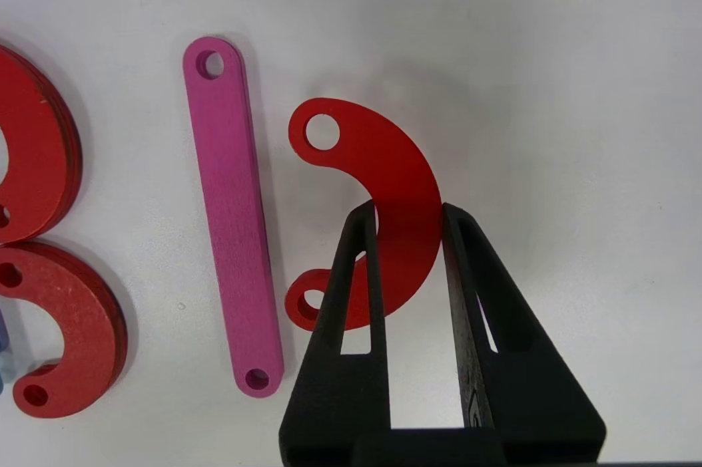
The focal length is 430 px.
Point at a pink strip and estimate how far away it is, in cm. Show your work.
Pixel: (219, 107)
Endpoints: (208, 37), (263, 397)
Size in pixels = √((263 - 208)² + (397 - 37)²) = 364 px
Physical size ≈ 13.0 cm
Depth = focal length × physical size / size in pixels = 430 × 13.0 / 364 = 15.4 cm
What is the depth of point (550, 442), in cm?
6.3
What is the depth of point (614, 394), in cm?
16.6
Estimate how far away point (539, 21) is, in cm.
13.7
